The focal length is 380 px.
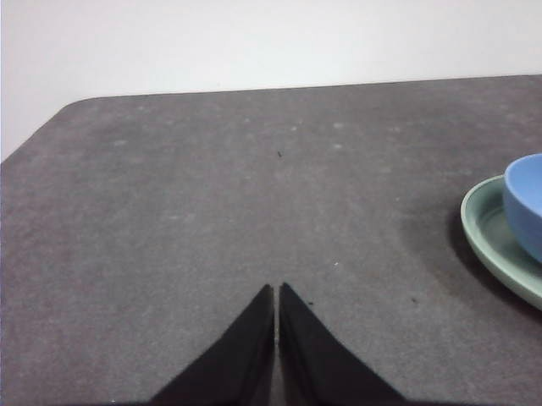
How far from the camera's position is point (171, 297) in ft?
0.92

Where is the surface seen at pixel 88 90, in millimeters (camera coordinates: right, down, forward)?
(-326, -195, 668)

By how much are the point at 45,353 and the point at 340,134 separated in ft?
1.32

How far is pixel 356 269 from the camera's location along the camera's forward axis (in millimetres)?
301

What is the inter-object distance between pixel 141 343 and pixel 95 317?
0.04m

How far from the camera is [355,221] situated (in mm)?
353

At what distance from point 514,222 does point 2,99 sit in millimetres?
772

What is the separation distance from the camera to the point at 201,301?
27.7 centimetres

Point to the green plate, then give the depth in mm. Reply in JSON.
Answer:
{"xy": [490, 242], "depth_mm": 313}

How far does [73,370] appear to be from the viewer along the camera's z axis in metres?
0.23

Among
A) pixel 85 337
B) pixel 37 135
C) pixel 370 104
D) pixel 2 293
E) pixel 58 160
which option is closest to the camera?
pixel 85 337

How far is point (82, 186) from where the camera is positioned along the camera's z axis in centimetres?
41.8

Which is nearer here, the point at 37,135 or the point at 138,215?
the point at 138,215

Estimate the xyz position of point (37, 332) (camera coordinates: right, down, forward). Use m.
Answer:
(-0.160, 0.087, 0.258)

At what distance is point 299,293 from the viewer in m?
0.28

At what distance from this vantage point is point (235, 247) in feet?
1.07

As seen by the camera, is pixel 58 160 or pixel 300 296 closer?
pixel 300 296

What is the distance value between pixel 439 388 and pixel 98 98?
67.8 centimetres
